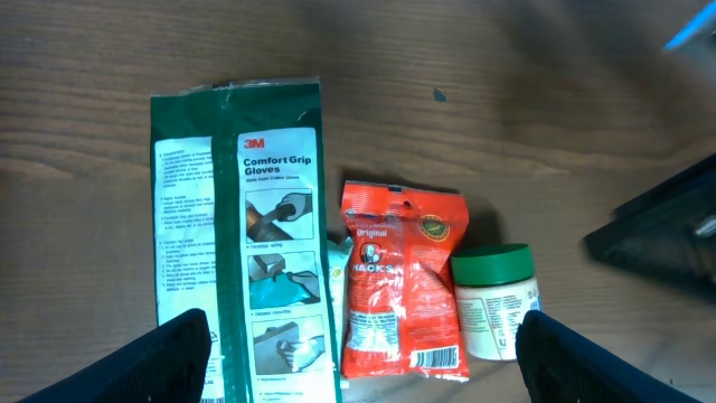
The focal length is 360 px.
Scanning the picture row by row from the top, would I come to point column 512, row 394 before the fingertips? no
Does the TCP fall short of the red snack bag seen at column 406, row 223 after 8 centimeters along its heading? yes
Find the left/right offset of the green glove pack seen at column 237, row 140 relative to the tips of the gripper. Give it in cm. 9.5 centimeters to the left
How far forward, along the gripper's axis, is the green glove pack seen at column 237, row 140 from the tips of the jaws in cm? 20.1 centimeters
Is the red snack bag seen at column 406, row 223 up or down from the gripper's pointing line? down
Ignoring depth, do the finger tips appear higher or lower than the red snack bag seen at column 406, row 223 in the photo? lower
